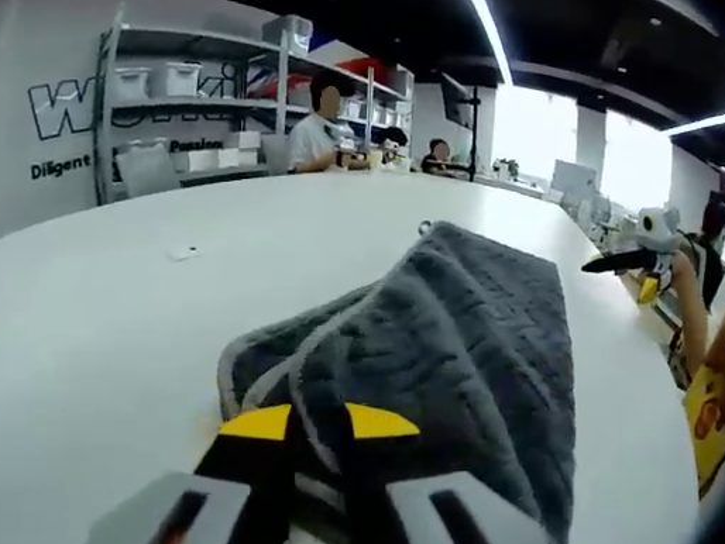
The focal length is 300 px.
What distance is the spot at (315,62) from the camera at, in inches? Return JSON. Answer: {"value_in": 94.0}
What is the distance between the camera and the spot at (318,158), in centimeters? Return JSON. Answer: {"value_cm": 147.8}
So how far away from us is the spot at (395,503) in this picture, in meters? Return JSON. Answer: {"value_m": 0.055}
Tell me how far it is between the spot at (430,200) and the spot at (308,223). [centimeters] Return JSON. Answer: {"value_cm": 46.0}
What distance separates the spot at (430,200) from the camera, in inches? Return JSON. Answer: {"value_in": 32.4}
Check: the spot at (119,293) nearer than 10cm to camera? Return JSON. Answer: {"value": false}
